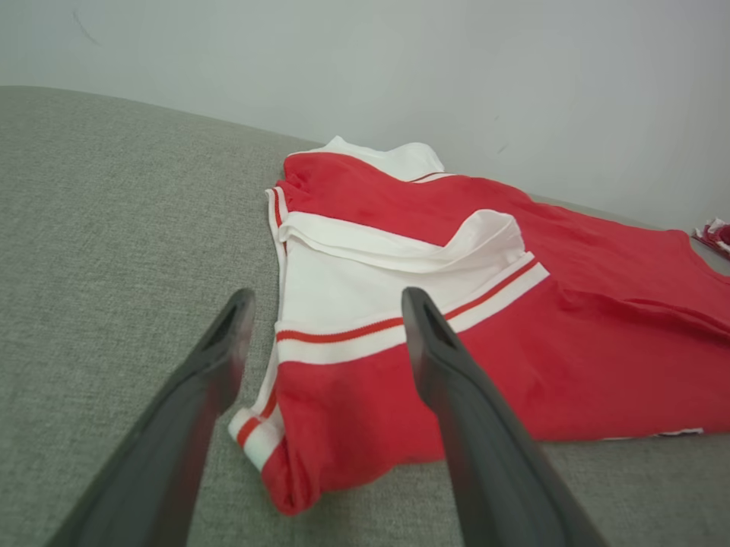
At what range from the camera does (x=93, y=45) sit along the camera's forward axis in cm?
38.2

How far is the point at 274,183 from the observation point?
0.240 metres

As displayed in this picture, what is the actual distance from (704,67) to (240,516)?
71.9 cm

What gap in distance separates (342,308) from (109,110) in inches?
10.35

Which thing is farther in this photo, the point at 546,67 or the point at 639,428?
the point at 546,67

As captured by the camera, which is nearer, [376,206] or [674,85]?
[376,206]

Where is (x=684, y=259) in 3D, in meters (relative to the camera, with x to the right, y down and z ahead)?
(0.279, -0.013, 0.346)

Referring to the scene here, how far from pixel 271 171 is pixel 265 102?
25.5cm

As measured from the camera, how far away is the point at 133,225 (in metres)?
0.173

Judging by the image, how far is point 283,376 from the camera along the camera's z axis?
0.440 feet

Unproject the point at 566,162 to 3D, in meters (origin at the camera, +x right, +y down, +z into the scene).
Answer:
(0.296, -0.163, 0.571)

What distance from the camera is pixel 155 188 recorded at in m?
0.199

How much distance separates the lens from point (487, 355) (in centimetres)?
17.4

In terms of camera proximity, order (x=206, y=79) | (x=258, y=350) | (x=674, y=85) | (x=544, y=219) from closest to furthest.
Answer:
(x=258, y=350)
(x=544, y=219)
(x=206, y=79)
(x=674, y=85)

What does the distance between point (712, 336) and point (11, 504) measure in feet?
1.140

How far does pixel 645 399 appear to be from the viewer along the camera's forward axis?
189 millimetres

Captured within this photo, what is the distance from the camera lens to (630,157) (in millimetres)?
580

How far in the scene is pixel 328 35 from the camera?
41.9 cm

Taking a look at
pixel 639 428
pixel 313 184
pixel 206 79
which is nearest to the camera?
pixel 639 428

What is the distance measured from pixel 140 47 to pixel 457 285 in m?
0.455

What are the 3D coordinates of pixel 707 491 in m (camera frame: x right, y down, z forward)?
(0.147, 0.094, 0.168)

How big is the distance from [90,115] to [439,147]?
41.8 centimetres

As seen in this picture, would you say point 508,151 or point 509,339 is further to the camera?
point 508,151
